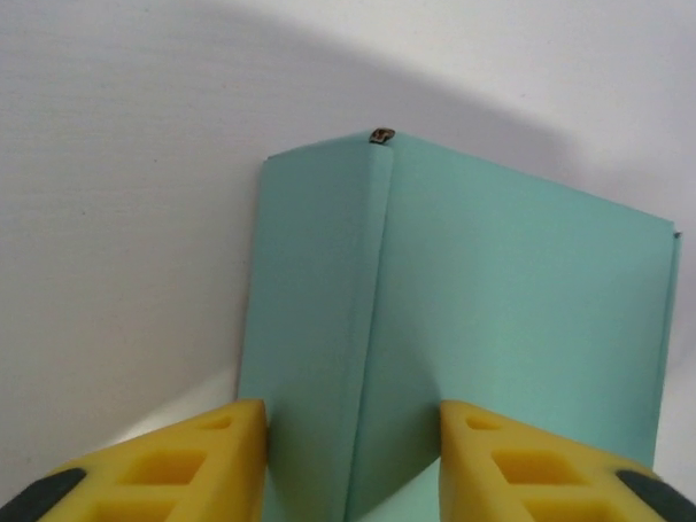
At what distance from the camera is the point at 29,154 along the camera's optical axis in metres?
0.08

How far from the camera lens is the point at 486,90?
168 mm

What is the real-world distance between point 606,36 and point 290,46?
197 millimetres

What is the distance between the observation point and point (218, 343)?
11.1cm

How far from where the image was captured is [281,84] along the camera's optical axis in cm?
11.3

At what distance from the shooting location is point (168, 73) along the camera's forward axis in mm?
96

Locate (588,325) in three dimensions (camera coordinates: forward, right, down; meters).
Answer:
(0.134, 0.072, 0.019)

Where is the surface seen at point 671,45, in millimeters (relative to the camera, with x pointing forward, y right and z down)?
(288, 210, -140)

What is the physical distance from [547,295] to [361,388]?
0.211 ft

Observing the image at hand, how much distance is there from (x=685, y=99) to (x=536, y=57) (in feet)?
0.68

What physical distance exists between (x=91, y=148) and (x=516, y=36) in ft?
0.53

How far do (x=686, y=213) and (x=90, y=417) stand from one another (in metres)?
0.41

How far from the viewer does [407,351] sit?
8.9 cm

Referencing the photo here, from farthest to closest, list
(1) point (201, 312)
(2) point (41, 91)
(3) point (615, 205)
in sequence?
(3) point (615, 205), (1) point (201, 312), (2) point (41, 91)

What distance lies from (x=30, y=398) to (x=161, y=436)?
0.110 ft

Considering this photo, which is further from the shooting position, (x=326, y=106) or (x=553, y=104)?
(x=553, y=104)

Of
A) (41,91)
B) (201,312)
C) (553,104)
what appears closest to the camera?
(41,91)

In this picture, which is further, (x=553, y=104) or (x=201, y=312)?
(x=553, y=104)

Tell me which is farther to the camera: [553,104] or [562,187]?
[553,104]

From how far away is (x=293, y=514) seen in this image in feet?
0.28

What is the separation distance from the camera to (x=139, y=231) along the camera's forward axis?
3.77 inches

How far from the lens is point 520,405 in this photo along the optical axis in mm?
116

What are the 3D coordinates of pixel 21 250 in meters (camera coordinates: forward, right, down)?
(0.083, -0.061, -0.002)
